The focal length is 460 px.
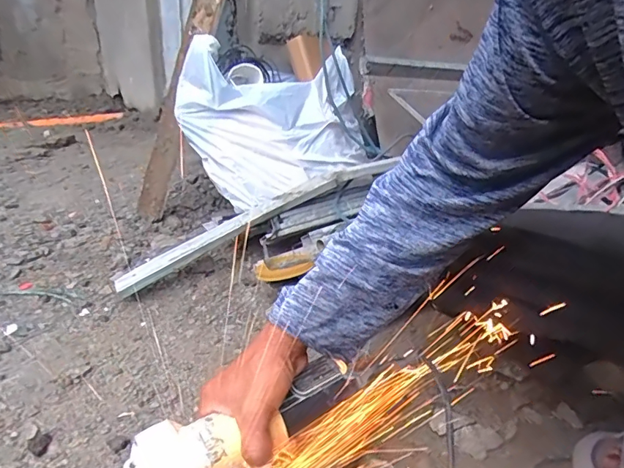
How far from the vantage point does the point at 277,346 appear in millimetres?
418

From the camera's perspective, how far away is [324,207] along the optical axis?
3.329 feet

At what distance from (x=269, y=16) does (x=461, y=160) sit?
0.773m

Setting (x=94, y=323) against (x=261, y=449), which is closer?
(x=261, y=449)

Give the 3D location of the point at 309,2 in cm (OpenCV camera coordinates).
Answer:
(-0.6, -53.6, 105.4)

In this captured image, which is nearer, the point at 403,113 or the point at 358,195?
the point at 358,195

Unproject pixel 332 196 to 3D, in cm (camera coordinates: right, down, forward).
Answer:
(4.7, -8.5, 102.5)

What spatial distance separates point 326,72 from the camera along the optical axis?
1033mm

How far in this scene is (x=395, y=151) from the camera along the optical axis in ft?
3.537

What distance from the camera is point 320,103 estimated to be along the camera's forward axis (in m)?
1.030

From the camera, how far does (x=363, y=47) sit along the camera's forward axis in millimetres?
1202

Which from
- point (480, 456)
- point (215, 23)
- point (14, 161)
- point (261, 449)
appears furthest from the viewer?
point (14, 161)

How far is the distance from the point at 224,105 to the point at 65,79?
1.834m

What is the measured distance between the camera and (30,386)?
691mm

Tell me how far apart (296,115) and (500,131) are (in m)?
0.699

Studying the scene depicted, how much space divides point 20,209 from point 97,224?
239 mm

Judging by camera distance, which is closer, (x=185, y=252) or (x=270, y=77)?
(x=185, y=252)

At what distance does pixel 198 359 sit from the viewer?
750 millimetres

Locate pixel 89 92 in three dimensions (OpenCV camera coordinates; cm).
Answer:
(-123.1, -78.5, 252.4)

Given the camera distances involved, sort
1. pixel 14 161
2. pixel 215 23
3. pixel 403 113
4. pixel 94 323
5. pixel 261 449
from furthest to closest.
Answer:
pixel 14 161 > pixel 403 113 > pixel 215 23 > pixel 94 323 > pixel 261 449

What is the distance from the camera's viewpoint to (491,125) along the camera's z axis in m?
0.357

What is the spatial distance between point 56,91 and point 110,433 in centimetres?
221.1

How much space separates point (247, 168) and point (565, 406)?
715mm
